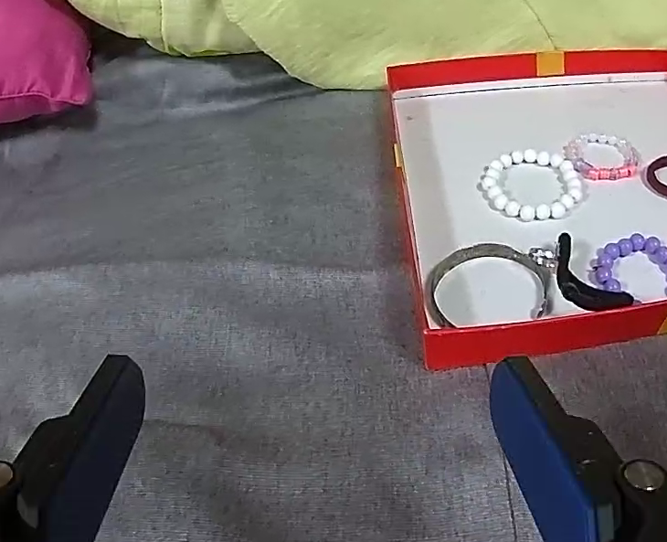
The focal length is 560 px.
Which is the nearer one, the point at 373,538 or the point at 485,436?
the point at 373,538

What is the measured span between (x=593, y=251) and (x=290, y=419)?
18.7 centimetres

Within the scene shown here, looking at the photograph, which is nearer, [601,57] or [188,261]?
[188,261]

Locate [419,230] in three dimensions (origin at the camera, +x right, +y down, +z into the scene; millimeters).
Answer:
(51, -23, 330)

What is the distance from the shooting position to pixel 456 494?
216 millimetres

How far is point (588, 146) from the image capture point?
0.359m

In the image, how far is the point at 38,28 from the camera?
44.3 centimetres

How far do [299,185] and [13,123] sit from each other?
14.66 inches

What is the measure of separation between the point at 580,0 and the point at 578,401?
351 millimetres

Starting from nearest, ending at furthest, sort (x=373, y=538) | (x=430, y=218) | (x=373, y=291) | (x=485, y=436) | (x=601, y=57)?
(x=373, y=538)
(x=485, y=436)
(x=373, y=291)
(x=430, y=218)
(x=601, y=57)

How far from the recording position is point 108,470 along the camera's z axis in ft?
0.298

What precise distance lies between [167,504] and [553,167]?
0.304 meters

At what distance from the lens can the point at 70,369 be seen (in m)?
0.286

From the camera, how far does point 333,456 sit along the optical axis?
23.6 cm

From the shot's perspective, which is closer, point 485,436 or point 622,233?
point 485,436

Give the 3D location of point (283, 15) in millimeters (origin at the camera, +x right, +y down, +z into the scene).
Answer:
(-40, -206, 419)

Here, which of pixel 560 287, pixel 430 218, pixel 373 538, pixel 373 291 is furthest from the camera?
pixel 430 218

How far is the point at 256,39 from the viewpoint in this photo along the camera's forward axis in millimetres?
431

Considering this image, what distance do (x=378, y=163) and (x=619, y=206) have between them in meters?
0.170

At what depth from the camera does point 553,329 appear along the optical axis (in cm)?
24.3

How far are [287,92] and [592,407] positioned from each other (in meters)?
0.380

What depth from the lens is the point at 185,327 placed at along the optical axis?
0.985 ft

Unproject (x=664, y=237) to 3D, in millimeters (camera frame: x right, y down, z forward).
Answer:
(195, -15, 288)
